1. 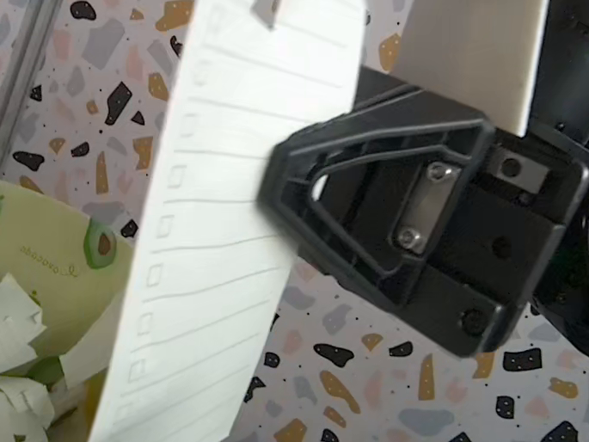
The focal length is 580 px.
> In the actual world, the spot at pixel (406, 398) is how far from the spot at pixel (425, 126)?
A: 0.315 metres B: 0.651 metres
B
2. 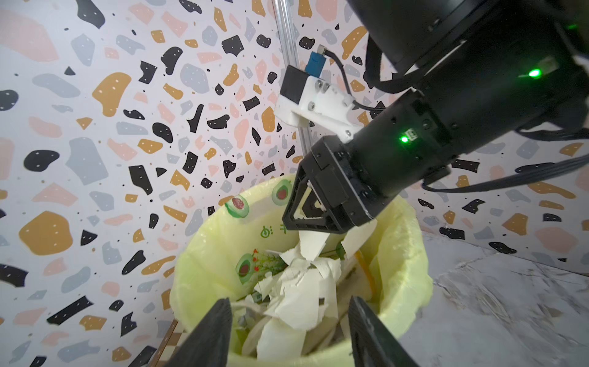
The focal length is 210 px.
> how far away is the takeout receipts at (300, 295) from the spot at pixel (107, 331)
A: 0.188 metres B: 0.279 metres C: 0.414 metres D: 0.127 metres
C
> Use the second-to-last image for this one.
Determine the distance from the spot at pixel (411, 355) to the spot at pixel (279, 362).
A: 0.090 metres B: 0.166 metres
B
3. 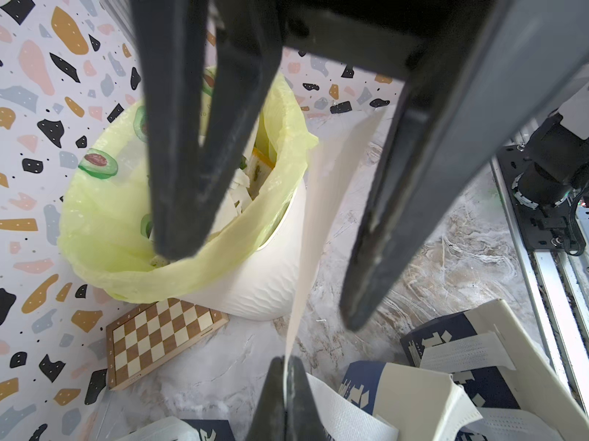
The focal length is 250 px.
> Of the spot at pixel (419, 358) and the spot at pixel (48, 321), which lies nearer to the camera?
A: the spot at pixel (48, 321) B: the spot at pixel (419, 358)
B
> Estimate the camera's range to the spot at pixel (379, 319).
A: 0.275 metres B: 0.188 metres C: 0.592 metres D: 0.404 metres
D
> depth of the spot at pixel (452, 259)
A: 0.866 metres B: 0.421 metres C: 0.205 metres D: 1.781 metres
B
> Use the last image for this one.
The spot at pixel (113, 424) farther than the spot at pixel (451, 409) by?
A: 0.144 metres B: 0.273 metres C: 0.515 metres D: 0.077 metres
B
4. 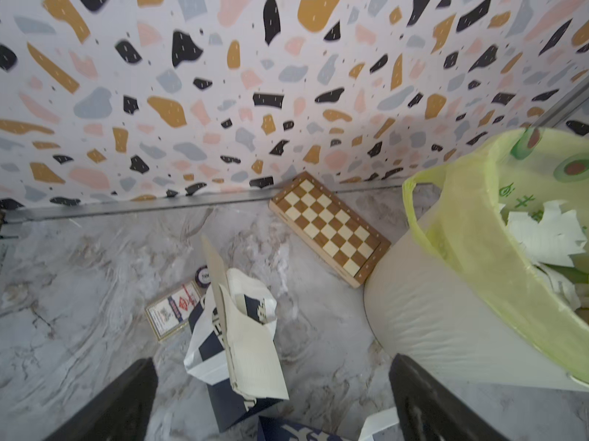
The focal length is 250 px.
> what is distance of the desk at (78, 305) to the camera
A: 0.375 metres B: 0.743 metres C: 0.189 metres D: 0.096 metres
A
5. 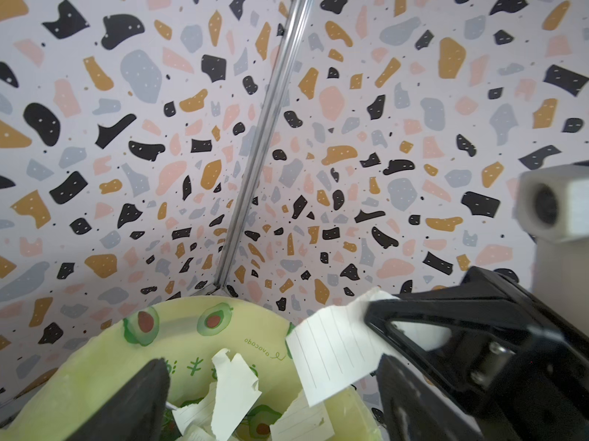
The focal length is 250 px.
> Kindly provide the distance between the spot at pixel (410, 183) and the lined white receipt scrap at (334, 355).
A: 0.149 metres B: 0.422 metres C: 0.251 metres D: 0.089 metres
B
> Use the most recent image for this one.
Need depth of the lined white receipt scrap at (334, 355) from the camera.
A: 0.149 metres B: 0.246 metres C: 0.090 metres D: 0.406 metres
A
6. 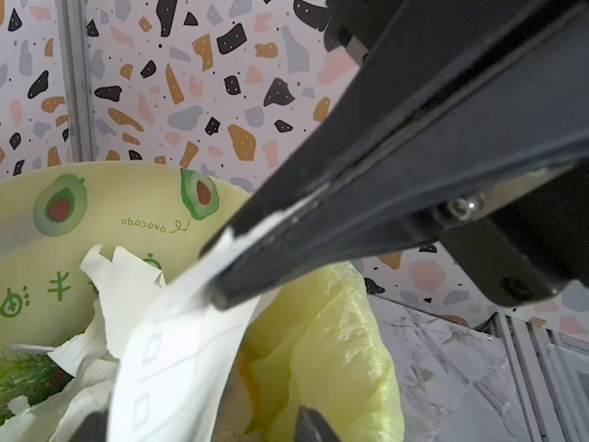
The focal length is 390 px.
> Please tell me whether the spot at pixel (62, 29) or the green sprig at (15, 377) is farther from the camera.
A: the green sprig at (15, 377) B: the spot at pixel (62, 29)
B
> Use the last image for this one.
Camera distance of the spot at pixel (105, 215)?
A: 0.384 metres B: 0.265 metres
B
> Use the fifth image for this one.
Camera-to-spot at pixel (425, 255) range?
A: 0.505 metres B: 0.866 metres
A
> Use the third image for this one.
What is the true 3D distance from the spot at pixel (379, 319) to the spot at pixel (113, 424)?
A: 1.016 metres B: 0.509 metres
B
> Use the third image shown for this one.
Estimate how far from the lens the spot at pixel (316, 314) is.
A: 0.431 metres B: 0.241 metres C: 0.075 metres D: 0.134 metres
A
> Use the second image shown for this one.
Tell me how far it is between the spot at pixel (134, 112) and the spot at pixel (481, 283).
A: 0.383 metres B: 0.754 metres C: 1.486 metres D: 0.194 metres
B
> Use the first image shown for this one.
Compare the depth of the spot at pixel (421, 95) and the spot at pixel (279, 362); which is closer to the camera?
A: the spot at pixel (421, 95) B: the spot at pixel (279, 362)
A
